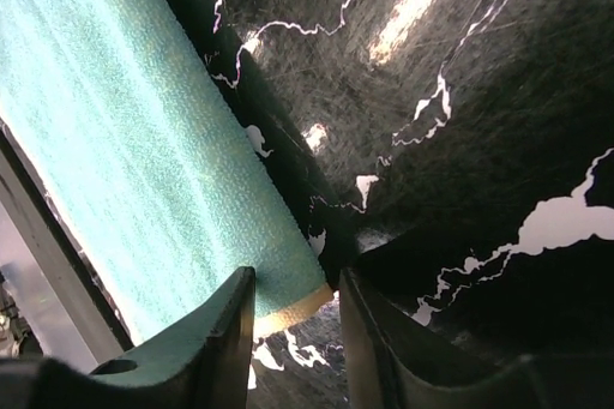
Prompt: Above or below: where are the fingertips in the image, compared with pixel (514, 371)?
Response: The fingertips appear above pixel (514, 371) in the image.

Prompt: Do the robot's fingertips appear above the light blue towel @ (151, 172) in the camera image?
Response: No.

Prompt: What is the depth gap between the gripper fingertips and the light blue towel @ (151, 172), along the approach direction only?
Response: 6.2cm.

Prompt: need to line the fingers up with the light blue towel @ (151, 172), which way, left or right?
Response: My answer: left.

